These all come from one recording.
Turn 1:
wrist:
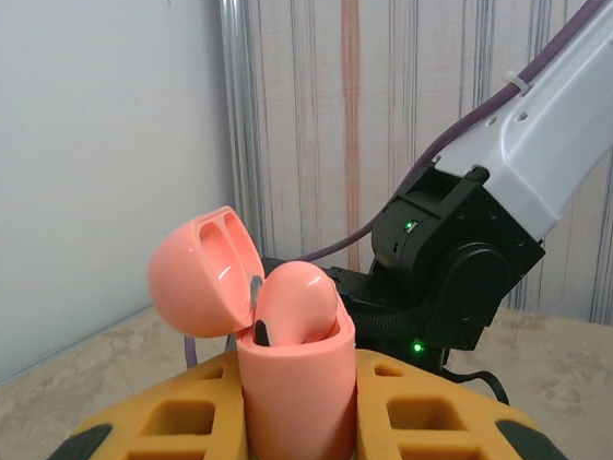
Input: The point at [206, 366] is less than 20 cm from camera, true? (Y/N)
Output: Y
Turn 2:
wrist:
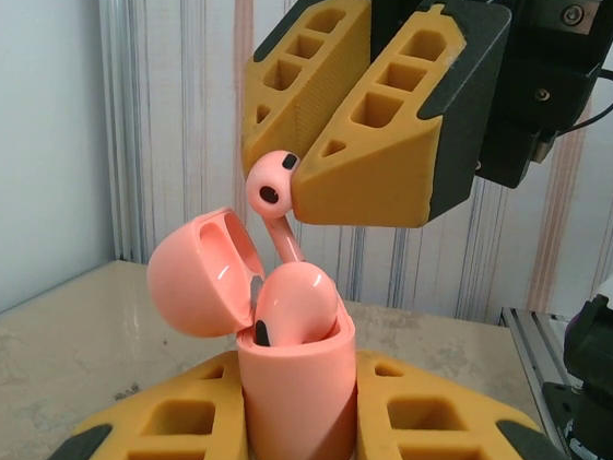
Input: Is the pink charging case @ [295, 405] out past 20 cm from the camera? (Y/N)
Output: N
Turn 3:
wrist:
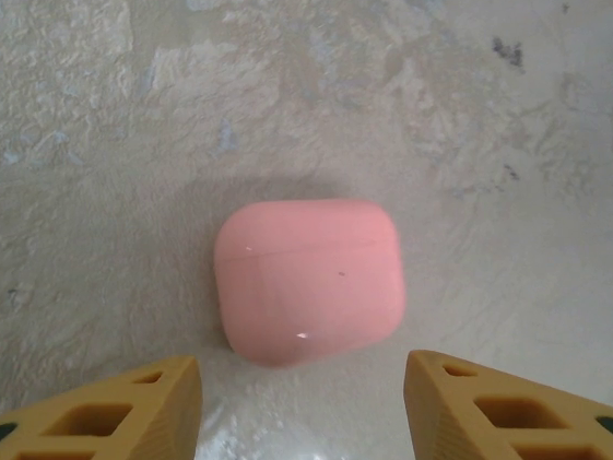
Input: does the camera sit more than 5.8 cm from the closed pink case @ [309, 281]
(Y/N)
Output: Y
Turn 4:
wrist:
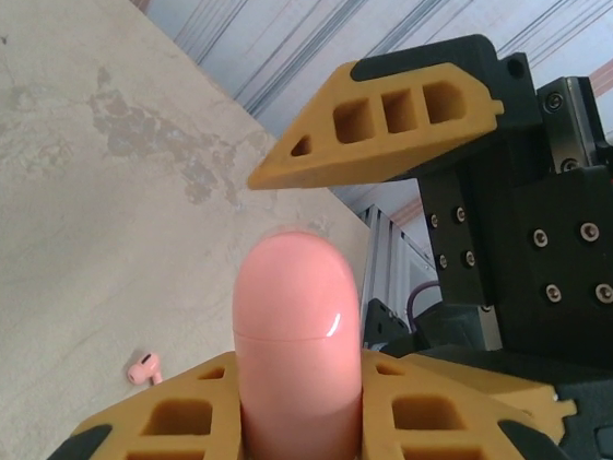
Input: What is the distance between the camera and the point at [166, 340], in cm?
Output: 32.1 cm
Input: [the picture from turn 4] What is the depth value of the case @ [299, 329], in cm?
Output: 6.3 cm
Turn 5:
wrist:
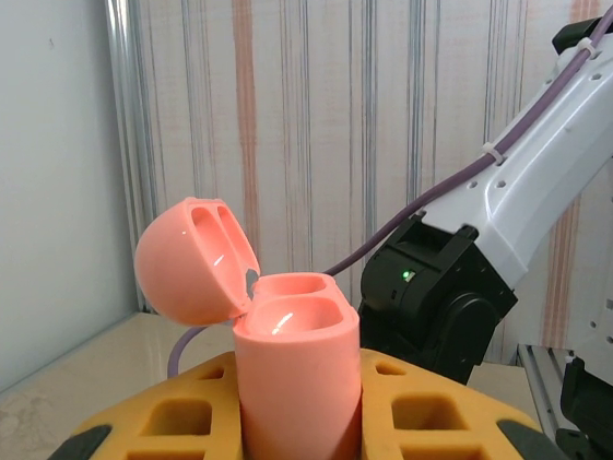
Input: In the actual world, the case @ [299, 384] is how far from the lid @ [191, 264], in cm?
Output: 2.6 cm
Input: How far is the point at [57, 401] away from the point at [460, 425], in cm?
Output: 67.3 cm
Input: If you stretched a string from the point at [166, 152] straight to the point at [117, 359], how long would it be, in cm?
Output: 39.9 cm
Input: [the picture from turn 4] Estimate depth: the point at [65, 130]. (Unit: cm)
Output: 35.4 cm
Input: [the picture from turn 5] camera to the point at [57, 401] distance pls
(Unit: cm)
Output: 58.7 cm
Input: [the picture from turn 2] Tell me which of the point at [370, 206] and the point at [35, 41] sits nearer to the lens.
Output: the point at [370, 206]
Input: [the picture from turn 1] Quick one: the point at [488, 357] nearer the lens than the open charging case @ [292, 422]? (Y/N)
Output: N
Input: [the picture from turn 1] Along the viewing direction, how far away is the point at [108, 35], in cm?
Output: 68.5 cm
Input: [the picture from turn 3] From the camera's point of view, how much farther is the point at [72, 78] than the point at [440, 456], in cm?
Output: 3.1 cm
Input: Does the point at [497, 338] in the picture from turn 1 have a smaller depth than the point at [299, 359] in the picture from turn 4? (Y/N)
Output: N
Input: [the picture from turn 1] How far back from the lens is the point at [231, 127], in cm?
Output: 90.7 cm
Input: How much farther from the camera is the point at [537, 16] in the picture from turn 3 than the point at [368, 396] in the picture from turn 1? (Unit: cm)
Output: 19.1 cm
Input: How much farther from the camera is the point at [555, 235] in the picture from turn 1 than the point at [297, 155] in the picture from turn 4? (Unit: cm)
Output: 56.4 cm
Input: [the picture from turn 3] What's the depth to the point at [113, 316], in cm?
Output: 10.2 cm
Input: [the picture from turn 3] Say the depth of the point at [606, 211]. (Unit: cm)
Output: 27.4 cm
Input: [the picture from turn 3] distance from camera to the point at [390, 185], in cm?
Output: 16.4 cm
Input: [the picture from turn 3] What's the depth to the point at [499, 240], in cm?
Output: 20.0 cm
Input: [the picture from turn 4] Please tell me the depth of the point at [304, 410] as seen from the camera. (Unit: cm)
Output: 6.3 cm
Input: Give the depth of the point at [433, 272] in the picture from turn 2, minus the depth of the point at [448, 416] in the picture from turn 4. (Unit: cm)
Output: 66.6 cm
